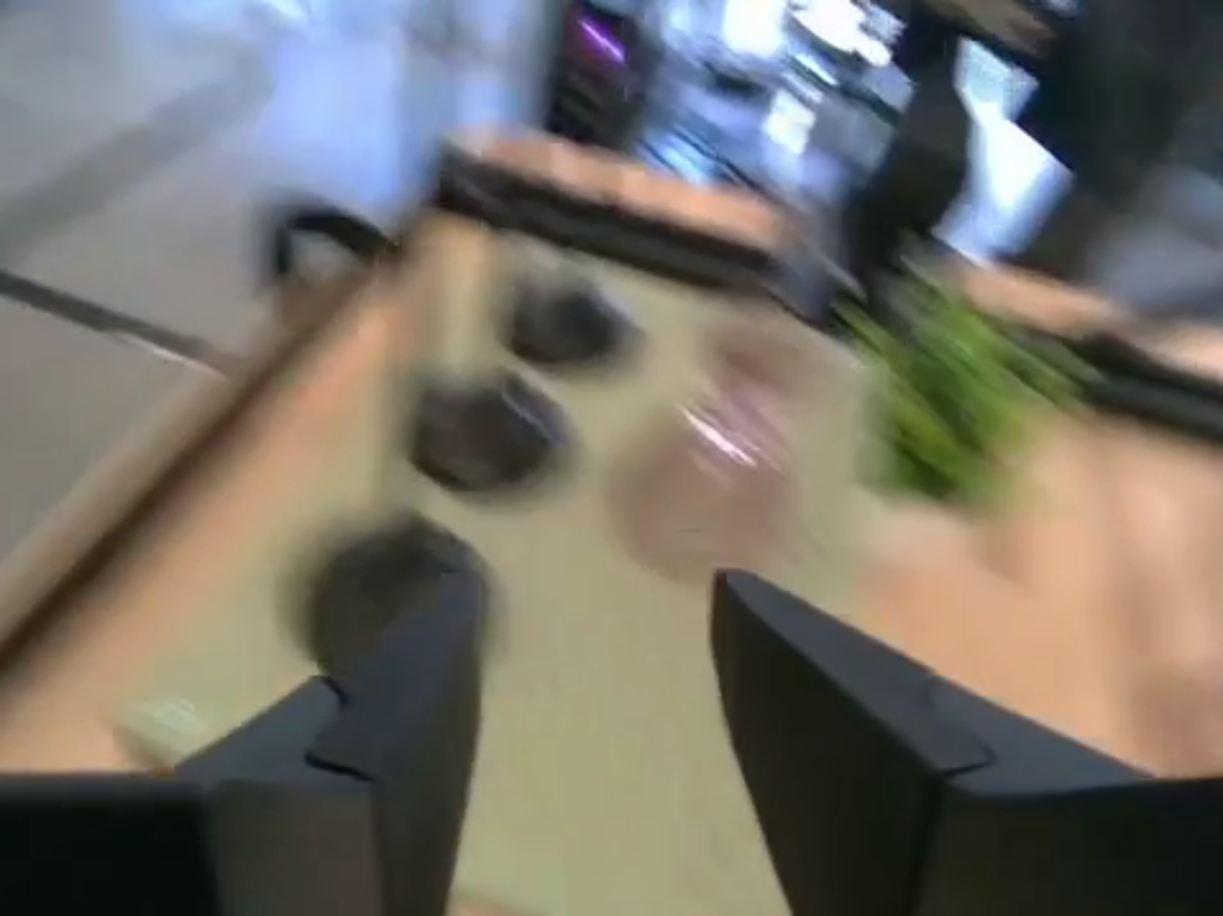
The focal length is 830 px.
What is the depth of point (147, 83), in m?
2.76
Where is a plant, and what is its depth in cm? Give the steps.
Location: (968, 379)
Edges: (893, 486), (984, 312)
Size in the image = √((984 - 893)² + (486 - 312)²) = 196 px
Real size ≈ 10.0 cm
Depth = focal length · real size / size in the image = 830 · 10.0 / 196 = 42.3 cm
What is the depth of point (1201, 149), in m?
0.35
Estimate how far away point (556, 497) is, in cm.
33.7
